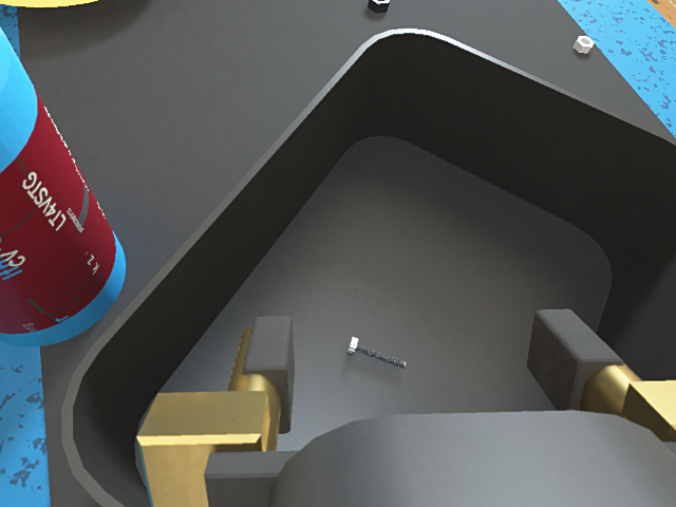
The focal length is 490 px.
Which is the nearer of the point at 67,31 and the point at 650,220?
the point at 650,220

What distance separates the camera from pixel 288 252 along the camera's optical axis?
0.217m

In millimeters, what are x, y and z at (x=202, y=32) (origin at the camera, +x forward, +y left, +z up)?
(285, 81, 131)

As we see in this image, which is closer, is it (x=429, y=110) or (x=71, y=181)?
(x=71, y=181)

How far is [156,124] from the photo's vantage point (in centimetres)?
24.7

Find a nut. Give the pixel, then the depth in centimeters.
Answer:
[378,5], 30.7 centimeters

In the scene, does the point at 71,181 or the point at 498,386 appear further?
the point at 498,386

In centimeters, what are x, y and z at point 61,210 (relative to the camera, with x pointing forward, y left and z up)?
(14.6, 8.5, 1.3)

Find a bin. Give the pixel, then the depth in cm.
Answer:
(415, 256), 22.4 cm

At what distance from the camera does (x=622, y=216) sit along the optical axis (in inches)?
8.71

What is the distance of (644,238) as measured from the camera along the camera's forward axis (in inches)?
8.37

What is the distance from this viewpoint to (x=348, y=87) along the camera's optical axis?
19.9cm

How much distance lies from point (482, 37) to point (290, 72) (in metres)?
0.127

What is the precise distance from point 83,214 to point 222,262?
48 mm

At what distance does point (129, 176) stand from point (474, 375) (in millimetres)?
181

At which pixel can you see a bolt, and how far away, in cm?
(374, 354), 19.4 cm

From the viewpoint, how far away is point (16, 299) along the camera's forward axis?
15.3 cm

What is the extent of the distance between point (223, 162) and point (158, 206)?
39mm

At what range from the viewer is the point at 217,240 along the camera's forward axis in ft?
0.519

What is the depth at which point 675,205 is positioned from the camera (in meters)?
0.197
